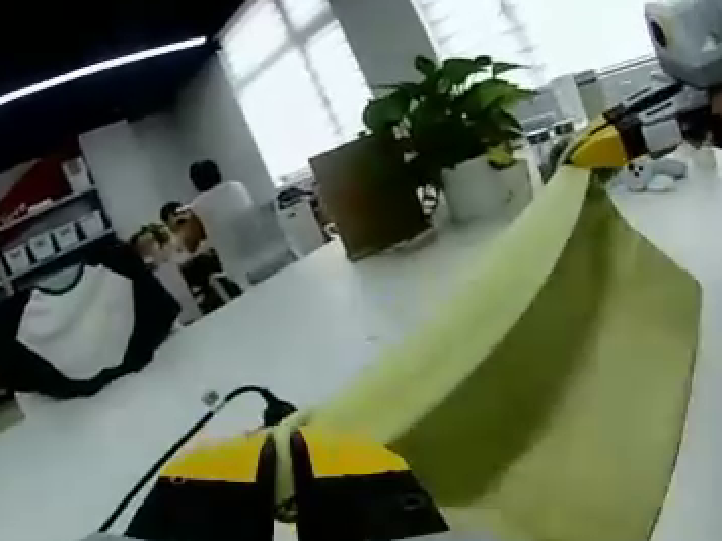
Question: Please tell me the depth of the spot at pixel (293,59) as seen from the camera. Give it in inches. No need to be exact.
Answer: Around 130 in

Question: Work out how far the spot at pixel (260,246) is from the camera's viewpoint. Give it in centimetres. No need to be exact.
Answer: Around 267 cm

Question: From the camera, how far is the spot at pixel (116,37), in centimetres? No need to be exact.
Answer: Around 271 cm

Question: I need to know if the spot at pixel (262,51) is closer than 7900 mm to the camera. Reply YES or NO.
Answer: YES

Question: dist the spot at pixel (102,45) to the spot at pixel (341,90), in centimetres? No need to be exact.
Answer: Around 206 cm

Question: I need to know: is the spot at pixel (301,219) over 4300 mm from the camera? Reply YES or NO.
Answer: NO

